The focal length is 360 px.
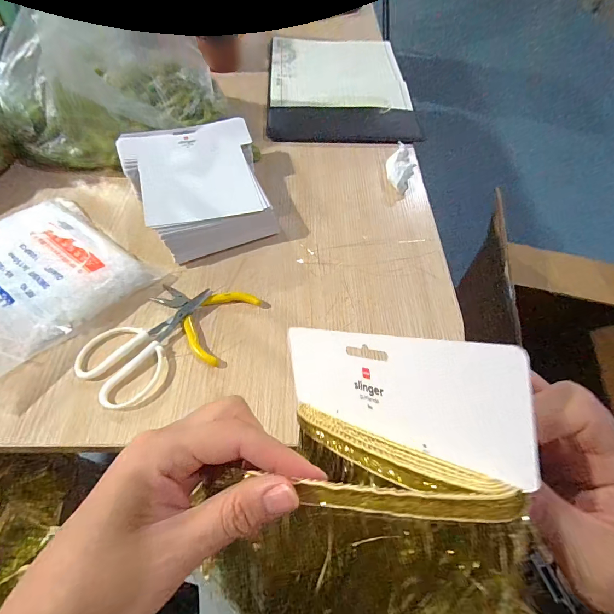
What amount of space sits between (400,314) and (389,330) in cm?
2.5

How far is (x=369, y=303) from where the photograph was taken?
1.334 feet

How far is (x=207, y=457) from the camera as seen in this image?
16.9 cm

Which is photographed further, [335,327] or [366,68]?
[366,68]

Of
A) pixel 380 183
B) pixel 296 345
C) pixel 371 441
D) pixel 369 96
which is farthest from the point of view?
pixel 369 96

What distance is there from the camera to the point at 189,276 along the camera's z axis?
1.369 ft

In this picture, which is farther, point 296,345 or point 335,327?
point 335,327

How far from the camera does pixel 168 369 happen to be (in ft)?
1.162

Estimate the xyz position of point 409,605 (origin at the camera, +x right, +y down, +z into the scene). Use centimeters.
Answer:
(4.3, 12.6, 15.1)

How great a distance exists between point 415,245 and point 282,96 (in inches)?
14.84

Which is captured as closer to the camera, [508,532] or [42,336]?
[508,532]

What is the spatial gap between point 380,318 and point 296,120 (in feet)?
1.319

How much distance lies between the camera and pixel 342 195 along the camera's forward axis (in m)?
0.507

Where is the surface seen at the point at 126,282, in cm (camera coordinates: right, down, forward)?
(-19.6, -2.6, 38.7)

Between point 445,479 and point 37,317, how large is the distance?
1.284 feet

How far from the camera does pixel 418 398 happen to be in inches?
6.63

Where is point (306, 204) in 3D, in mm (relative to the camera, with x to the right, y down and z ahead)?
(-1, -141, 493)

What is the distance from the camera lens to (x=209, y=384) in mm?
348

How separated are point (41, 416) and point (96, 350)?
72mm

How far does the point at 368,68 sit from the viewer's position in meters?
0.682

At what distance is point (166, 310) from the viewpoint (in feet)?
1.288

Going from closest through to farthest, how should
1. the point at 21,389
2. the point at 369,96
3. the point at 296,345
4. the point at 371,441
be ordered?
the point at 371,441 → the point at 296,345 → the point at 21,389 → the point at 369,96

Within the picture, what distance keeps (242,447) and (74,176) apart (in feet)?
1.730
